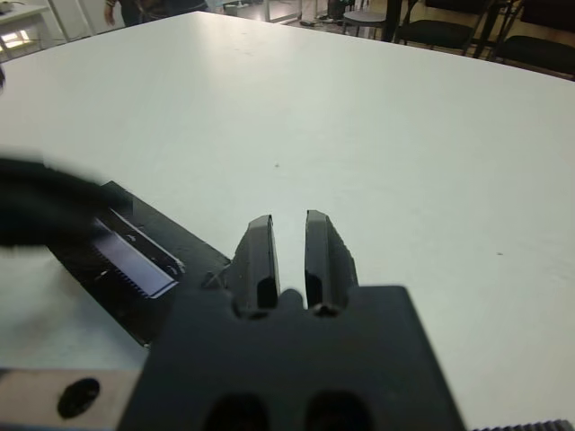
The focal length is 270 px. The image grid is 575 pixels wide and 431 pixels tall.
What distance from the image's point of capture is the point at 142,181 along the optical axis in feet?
0.741

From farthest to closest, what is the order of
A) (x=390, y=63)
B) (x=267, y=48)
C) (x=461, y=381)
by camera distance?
(x=267, y=48) → (x=390, y=63) → (x=461, y=381)

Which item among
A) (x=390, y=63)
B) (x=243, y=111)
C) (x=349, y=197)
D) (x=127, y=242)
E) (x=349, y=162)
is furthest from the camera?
(x=390, y=63)

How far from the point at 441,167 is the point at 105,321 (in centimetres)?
27.6

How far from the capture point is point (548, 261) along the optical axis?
6.68 inches

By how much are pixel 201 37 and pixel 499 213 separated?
65.8 centimetres

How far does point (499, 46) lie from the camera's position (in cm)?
162.1

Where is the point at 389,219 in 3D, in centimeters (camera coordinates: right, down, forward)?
(6.8, -0.8, 19.5)

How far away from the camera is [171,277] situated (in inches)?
5.41

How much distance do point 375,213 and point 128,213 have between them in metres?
0.167

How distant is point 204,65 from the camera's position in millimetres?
440

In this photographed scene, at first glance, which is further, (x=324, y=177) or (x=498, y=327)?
(x=324, y=177)

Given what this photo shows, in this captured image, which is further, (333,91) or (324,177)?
(333,91)

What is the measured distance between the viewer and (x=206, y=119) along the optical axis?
0.305 metres

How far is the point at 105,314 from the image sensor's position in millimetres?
146

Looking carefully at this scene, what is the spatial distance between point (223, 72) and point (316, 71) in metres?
0.147

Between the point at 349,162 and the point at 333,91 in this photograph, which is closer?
the point at 349,162

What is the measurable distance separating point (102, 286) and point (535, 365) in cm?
21.9

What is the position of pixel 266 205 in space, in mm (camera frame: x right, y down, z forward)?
(-24, -19, 206)

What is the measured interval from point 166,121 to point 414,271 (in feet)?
0.977

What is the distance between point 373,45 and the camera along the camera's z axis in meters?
0.510

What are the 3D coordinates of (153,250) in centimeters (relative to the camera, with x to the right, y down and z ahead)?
(-8.0, 1.1, 14.8)

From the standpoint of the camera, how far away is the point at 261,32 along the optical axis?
0.592m
